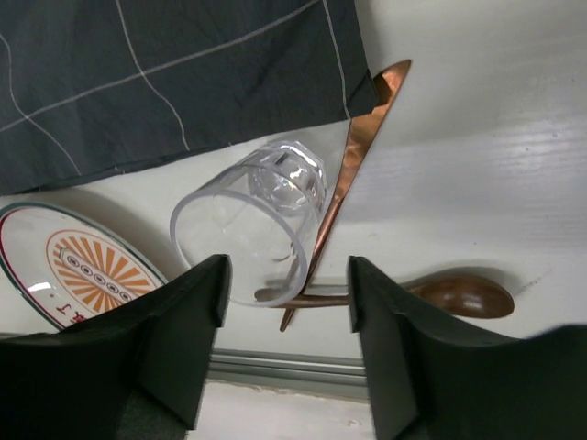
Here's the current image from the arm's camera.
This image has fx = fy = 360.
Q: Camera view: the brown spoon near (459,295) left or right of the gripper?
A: Right
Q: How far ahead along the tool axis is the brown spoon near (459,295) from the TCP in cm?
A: 1.7 centimetres
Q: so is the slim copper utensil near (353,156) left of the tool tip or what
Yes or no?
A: No
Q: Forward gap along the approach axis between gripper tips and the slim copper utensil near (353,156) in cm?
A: 6.4 centimetres
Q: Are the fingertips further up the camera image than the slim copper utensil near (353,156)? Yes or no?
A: No
